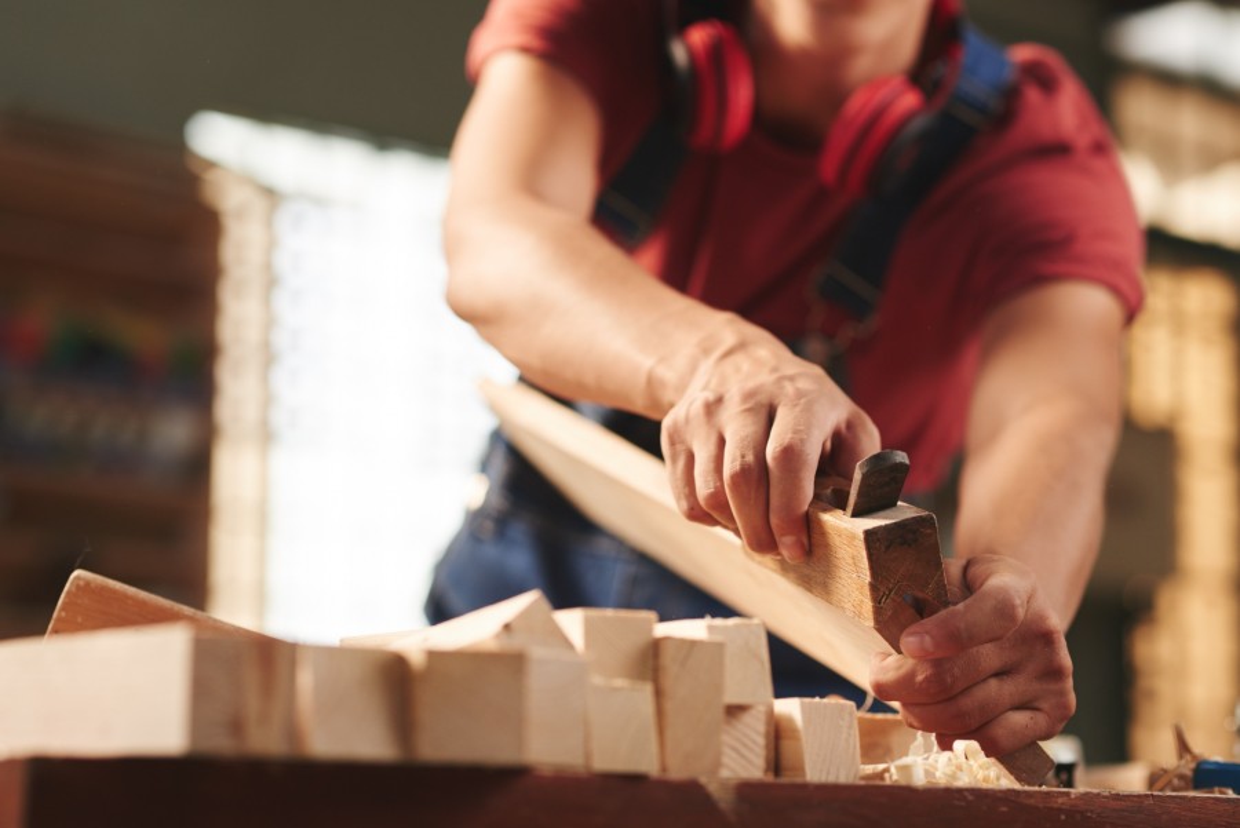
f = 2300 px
Length of the headphone ear cup at (717, 87) (longest side)? Report lengths in feet.
=> 0.4
Tell me which of the curled shaving pile and the headphone ear cup at (717, 87) is more distant from the lens.
=> headphone ear cup
How much is the distance from the curled shaving pile at (943, 766) to the headphone ear cup at (717, 87)? Report lengths in feet.
=> 2.2
